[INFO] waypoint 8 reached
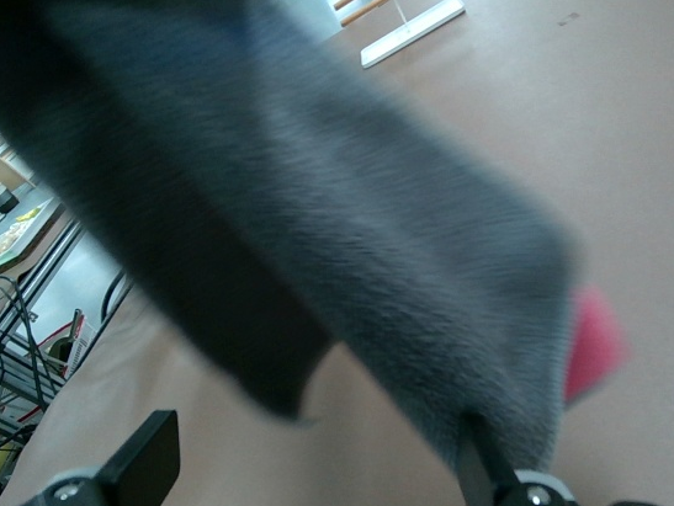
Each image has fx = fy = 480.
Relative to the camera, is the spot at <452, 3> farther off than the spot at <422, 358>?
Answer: Yes.
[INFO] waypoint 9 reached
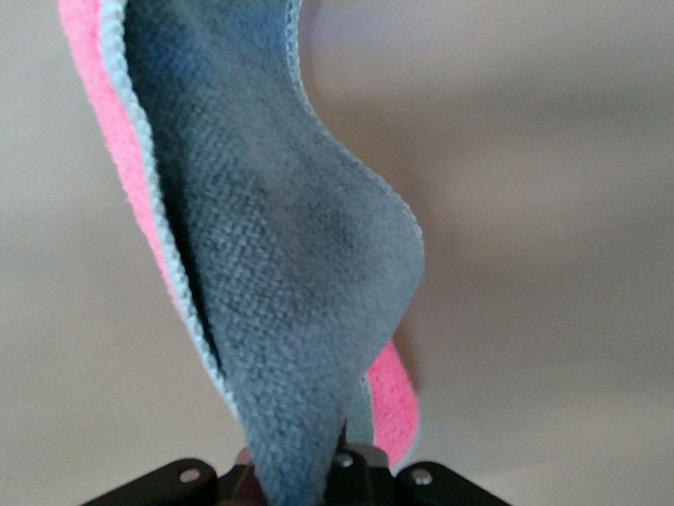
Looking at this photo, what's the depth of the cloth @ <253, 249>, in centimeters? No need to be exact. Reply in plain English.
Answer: In this image, the depth of the cloth @ <253, 249> is roughly 11 cm.
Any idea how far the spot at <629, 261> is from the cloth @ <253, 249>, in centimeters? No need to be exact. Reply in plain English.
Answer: Measured point to point, the spot at <629, 261> and the cloth @ <253, 249> are 14 cm apart.
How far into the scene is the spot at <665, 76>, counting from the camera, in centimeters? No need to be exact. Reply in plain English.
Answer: The z-distance from the camera to the spot at <665, 76> is 15 cm.
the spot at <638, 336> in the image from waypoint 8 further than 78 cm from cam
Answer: No.
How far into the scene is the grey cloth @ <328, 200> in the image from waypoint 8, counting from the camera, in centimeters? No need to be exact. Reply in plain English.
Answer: Measured from the camera, the grey cloth @ <328, 200> in the image from waypoint 8 is 15 cm away.
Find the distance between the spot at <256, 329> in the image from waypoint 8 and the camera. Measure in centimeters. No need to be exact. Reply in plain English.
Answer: The depth of the spot at <256, 329> in the image from waypoint 8 is 17 cm.
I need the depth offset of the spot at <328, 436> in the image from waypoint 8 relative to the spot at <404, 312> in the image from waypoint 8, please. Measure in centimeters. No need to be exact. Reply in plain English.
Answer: The depth of the spot at <328, 436> in the image from waypoint 8 exceeds that of the spot at <404, 312> in the image from waypoint 8 by 27 cm.
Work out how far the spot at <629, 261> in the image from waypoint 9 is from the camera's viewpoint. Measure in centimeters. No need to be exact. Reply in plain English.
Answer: The estimated depth of the spot at <629, 261> in the image from waypoint 9 from the camera is 17 cm.
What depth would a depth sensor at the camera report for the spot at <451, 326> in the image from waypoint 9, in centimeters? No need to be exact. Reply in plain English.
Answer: The estimated depth of the spot at <451, 326> in the image from waypoint 9 from the camera is 19 cm.
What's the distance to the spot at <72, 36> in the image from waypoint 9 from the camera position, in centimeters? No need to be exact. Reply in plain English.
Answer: The photo places the spot at <72, 36> in the image from waypoint 9 at a depth of 12 cm.
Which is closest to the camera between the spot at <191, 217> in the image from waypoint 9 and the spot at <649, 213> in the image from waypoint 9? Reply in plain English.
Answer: Weighing the spot at <191, 217> in the image from waypoint 9 against the spot at <649, 213> in the image from waypoint 9 for camera distance, the nearer is the spot at <191, 217> in the image from waypoint 9.
